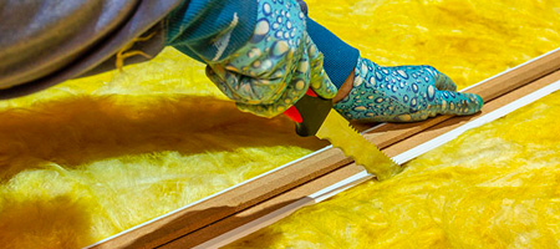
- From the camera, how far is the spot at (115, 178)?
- 95.7 centimetres or so.
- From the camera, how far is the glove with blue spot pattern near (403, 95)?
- 100.1 centimetres or so.
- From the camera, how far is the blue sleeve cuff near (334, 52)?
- 96.4 centimetres or so.
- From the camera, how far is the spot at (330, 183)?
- 97.3 centimetres or so.
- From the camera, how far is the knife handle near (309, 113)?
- 92.2 centimetres or so.
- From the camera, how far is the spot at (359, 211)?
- 90.1 centimetres or so.
